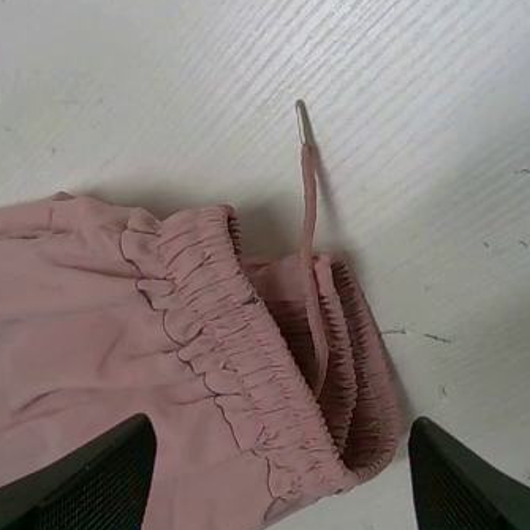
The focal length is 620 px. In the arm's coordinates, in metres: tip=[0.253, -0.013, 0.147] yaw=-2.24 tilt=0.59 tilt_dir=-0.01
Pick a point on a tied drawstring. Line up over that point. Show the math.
Tied drawstring: at (314, 314)
Going straight down, the gripper lands at: (414, 270)
Error right in the picture: about -0.035 m
Error up in the picture: about -0.017 m
Picture right, in the arm's axes = (cos(yaw), sin(yaw)) = (cos(-2.24), sin(-2.24)) = (-0.620, -0.784)
Picture up, in the arm's axes = (-sin(yaw), cos(yaw)) = (0.784, -0.620)
Move = error right * picture right + error up * picture up = -0.035 * (-0.620, -0.784) + (-0.017) * (0.784, -0.620) = (0.008, 0.038) m
New position = tip + move = (0.253, -0.013) + (0.008, 0.038) = (0.261, 0.025) m
Length of the move = sqrt(0.008^2 + 0.038^2) = 0.039 m
Lined up to begin with (within 0.02 m)? 0.039 >= 0.02, so no
